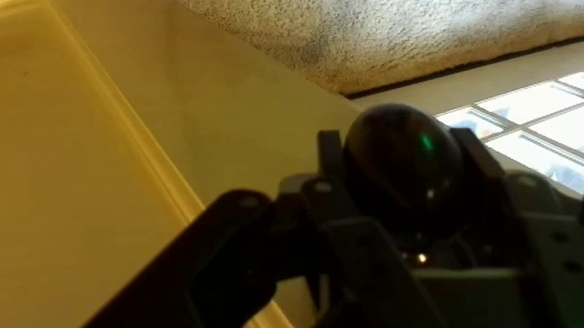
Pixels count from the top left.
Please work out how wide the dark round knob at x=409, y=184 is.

Around 0.032 metres, I'd say.

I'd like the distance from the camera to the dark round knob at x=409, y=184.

It's about 0.135 metres away.

